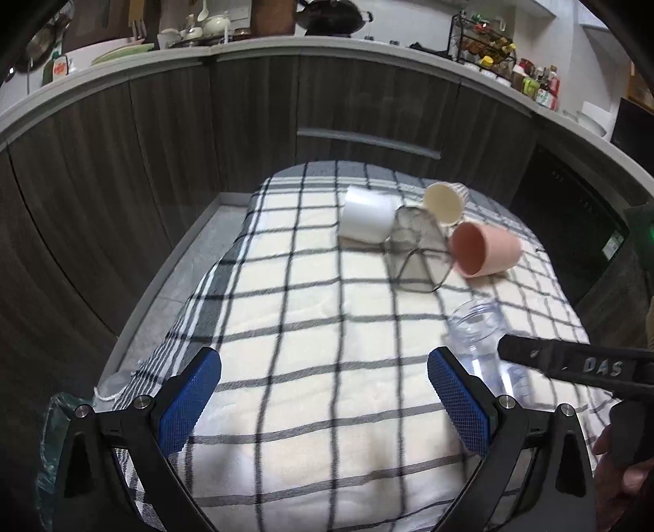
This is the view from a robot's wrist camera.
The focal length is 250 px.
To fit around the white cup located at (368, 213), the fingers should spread 0.06 m.
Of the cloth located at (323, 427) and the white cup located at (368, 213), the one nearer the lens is the cloth.
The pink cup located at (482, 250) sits 0.28 m from the camera.
